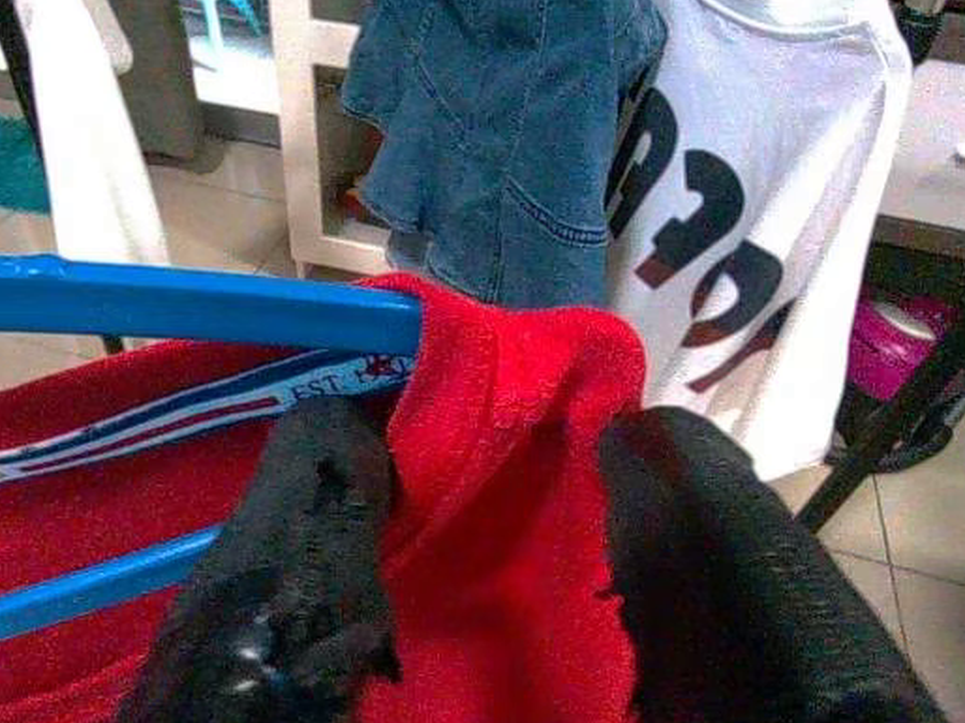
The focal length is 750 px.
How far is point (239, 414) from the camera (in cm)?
11.9
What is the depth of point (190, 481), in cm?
12.8
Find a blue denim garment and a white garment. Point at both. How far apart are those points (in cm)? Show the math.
Blue denim garment: pixel (511, 29), depth: about 44.8 cm
White garment: pixel (768, 115), depth: about 44.1 cm
Offset in the image plane: about 16.1 cm
Depth offset = 44.8 - 44.1 = 0.7 cm
Distance = sqrt(offset in the image plane^2 + depth offset^2) = sqrt(16.1^2 + 0.7^2) = 16.1 cm
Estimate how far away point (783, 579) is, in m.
0.06
